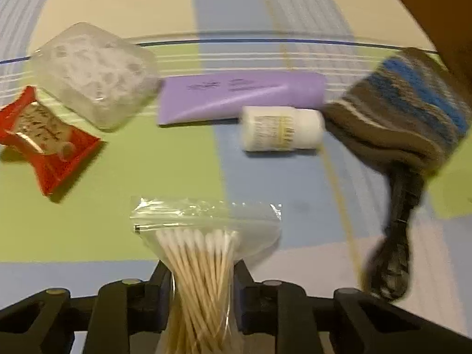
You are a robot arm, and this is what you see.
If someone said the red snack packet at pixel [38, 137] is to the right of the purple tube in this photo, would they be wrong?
yes
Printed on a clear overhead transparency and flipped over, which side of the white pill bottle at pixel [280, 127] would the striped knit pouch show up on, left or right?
left
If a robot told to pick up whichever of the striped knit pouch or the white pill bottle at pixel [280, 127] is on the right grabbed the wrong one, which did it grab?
the white pill bottle
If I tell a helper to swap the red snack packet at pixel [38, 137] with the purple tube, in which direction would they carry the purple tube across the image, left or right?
left
